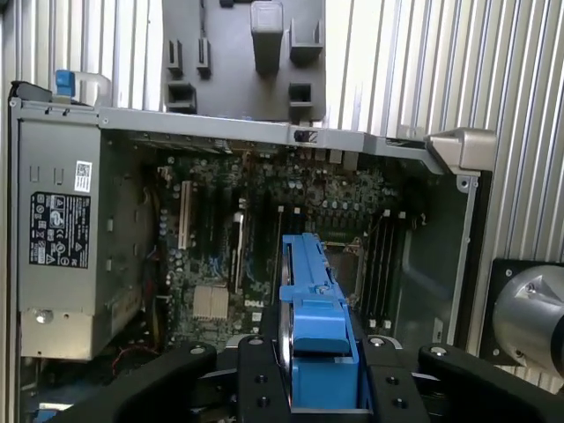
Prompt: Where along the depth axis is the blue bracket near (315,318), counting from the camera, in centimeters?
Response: 11.4 centimeters.

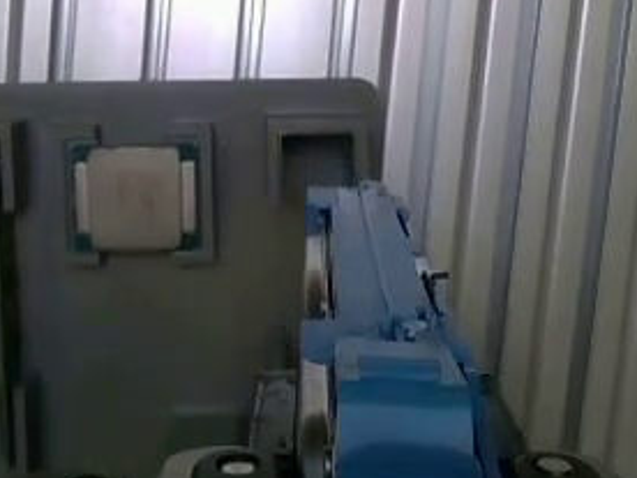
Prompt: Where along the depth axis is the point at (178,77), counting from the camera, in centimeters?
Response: 37.8 centimeters.

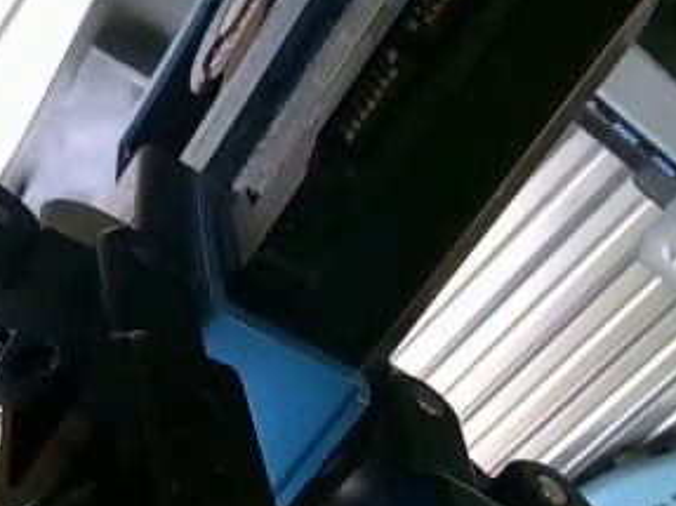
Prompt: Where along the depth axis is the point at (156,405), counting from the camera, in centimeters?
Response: 8.5 centimeters.

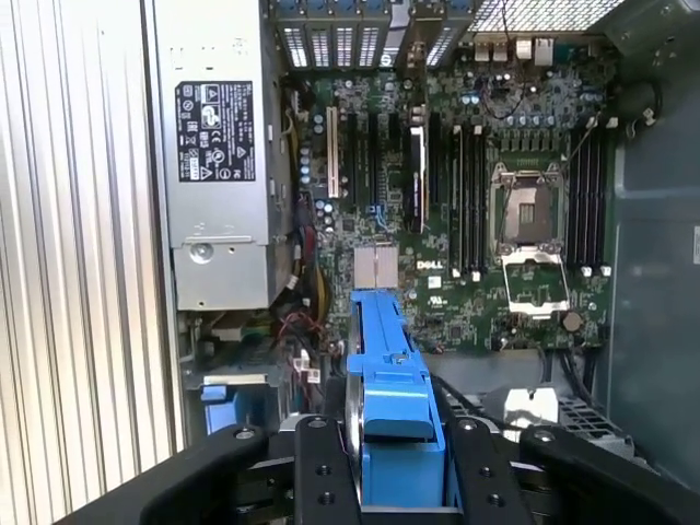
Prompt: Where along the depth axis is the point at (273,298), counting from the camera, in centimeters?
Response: 31.6 centimeters.

